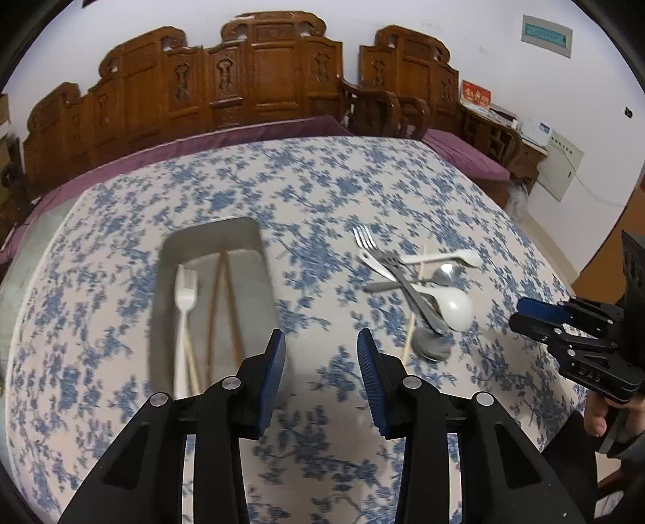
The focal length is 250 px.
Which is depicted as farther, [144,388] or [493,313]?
[493,313]

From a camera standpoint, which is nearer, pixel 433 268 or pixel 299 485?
pixel 299 485

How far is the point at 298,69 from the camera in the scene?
92.0cm

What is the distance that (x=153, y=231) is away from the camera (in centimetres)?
33.8

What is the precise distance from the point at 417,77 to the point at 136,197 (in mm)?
1519

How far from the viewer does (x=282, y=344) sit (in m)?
0.11

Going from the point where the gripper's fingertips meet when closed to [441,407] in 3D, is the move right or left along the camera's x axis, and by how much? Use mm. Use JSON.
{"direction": "right", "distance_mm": 38}

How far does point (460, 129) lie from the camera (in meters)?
1.21

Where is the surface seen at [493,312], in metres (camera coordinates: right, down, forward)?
(0.234, 0.052, 0.278)

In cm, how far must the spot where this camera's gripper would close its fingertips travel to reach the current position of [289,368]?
11.4

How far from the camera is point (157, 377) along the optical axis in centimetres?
16.3

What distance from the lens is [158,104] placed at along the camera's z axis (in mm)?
811

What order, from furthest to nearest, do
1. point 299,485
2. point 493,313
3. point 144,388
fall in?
1. point 493,313
2. point 144,388
3. point 299,485

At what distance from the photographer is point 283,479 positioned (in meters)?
0.15

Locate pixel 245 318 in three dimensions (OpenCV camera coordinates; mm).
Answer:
(-82, 47, 255)

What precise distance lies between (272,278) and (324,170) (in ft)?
0.96

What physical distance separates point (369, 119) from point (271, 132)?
415 mm

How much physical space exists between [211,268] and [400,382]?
0.28 metres

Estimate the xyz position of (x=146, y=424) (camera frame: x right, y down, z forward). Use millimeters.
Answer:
(-54, 46, 51)

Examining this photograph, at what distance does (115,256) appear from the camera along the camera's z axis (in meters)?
0.30

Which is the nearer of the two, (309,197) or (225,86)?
(309,197)

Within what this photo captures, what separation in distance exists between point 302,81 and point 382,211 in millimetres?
1050

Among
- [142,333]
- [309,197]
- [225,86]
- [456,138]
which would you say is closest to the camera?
[142,333]

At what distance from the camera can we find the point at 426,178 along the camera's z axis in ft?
1.65

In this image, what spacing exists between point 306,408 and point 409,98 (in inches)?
39.04

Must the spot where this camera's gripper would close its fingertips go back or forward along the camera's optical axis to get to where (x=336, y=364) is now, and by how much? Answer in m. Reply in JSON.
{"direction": "forward", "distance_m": 0.100}

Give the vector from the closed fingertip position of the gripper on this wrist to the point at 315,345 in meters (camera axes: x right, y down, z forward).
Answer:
(-0.007, 0.036, 0.112)
